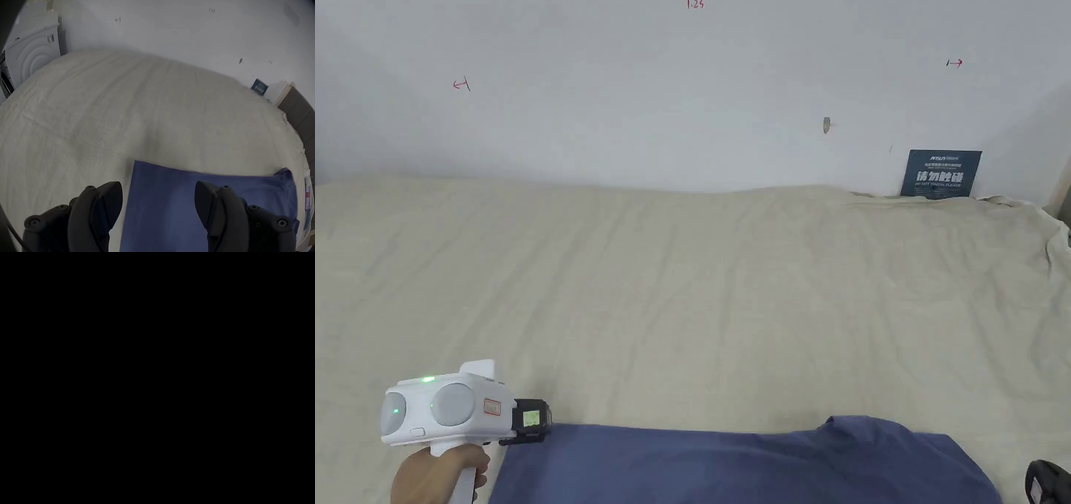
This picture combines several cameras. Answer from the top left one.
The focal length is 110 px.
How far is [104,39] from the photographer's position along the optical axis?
697mm

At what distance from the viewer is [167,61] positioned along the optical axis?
63.8 centimetres

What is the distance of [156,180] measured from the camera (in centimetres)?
18.6

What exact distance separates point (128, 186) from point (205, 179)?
0.484 ft

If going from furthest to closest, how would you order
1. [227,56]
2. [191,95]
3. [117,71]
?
[227,56]
[117,71]
[191,95]

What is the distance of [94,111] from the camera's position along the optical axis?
0.869 feet

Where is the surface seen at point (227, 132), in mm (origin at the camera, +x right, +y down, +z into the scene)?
(208, 17, 296)

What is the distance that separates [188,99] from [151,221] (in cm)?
35.6

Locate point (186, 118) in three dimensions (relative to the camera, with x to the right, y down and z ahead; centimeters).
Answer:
(7.9, -2.0, 29.9)

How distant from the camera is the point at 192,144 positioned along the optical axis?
0.248 m

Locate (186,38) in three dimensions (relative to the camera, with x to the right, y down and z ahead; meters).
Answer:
(0.199, -0.621, 0.632)

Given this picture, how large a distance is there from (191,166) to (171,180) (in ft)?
0.171

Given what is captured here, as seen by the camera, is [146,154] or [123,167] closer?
[123,167]

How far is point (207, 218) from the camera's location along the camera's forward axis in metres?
0.064

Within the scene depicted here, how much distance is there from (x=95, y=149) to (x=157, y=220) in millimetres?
175

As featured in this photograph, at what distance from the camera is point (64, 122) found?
0.226 meters

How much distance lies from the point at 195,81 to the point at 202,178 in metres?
0.439

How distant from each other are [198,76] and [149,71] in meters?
0.265

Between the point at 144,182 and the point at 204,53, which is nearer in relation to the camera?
the point at 144,182

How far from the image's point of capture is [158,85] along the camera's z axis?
39.2 cm

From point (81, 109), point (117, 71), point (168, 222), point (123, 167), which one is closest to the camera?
point (168, 222)

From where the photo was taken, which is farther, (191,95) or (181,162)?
(191,95)

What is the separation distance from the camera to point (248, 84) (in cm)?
72.8
